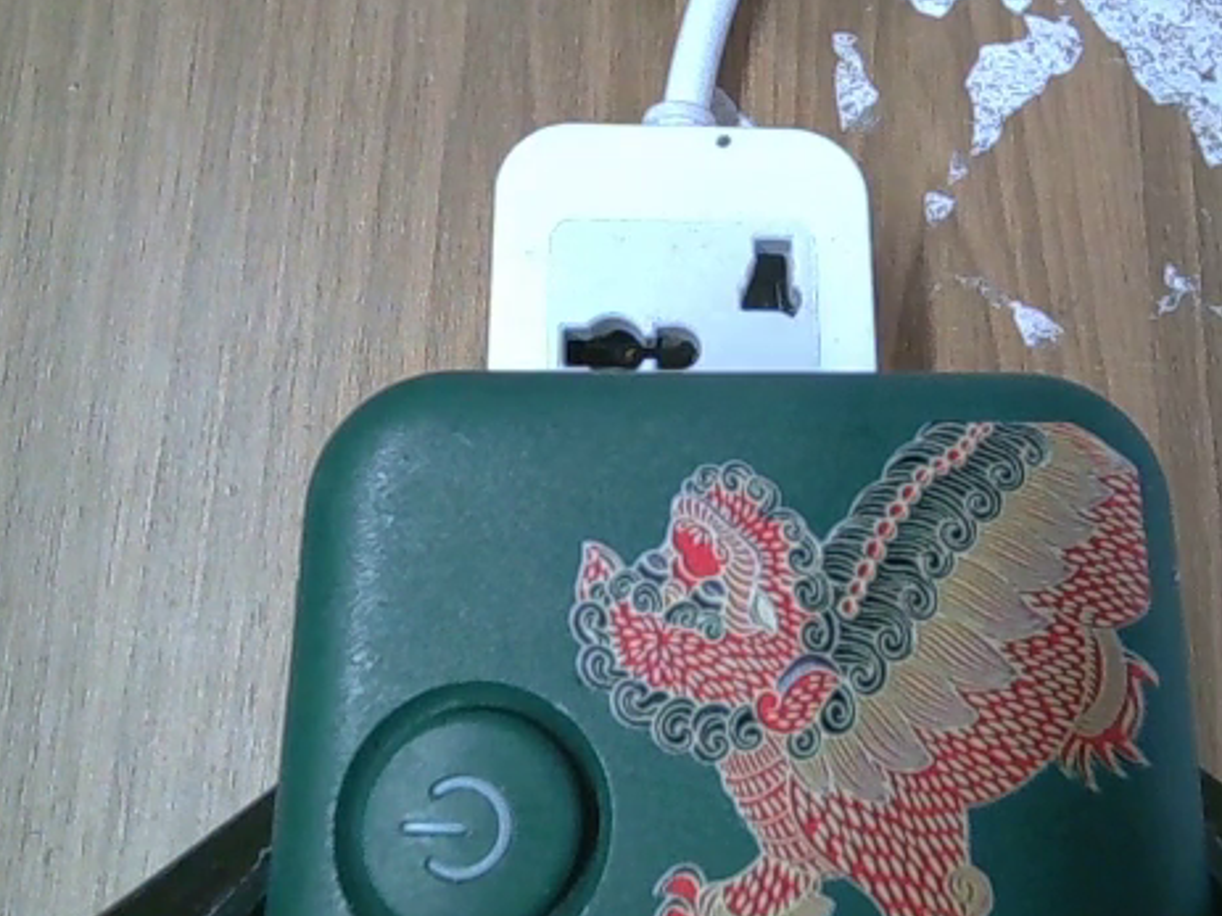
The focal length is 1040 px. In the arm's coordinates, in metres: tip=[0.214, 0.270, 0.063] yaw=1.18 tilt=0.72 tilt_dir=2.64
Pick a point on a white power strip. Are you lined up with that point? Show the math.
White power strip: at (653, 249)
Going straight down, the gripper lands at: (735, 781)
Error right in the image ≈ -0.008 m
Error up in the image ≈ 0.062 m
Image right, in the arm's axes = (cos(yaw), sin(yaw)) = (cos(1.18), sin(1.18)) = (0.381, 0.925)
Image up, in the arm's axes = (-sin(yaw), cos(yaw)) = (-0.925, 0.381)
Move = error right × image right + error up × image up = -0.008 × (0.381, 0.925) + 0.062 × (-0.925, 0.381) = (-0.060, 0.016) m
New position = tip + move = (0.214, 0.270) + (-0.060, 0.016) = (0.154, 0.286) m
Distance to move = √((-0.060)² + 0.016²) = 0.062 m
Lined up (within 0.02 m)? 0.062 ≥ 0.02, so no
